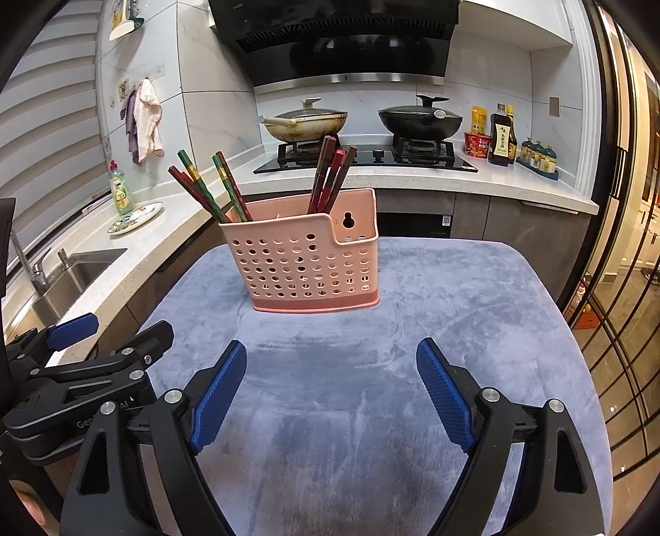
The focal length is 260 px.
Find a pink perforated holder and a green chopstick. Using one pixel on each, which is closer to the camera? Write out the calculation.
Pink perforated holder: at (308, 263), depth ≈ 30.1 cm
Green chopstick: at (186, 161), depth ≈ 21.8 cm
Compare the depths: 21.8 < 30.1
Closer: green chopstick
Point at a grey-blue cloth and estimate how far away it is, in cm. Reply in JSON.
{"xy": [333, 440], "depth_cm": 20.5}
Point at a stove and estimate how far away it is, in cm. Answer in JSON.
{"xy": [406, 153], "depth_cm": 82.8}
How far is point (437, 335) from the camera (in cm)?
28.8
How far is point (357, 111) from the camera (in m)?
1.028
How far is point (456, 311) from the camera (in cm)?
31.6
